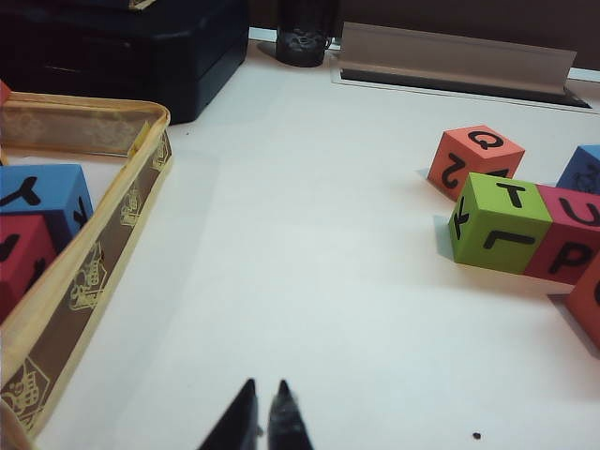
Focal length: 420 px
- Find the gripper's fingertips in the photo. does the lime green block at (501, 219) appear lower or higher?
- In the photo, the lime green block at (501, 219) appears higher than the gripper's fingertips.
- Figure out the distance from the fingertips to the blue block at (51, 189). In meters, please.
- Close to 0.21 meters.
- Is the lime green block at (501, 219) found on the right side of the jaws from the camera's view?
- yes
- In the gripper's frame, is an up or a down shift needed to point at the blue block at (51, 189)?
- Move down.
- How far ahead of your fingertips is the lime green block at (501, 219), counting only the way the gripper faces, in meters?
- Estimated 0.19 meters.
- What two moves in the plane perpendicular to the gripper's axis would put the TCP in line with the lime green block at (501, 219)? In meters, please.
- It's 0.14 meters right and 0.06 meters down.
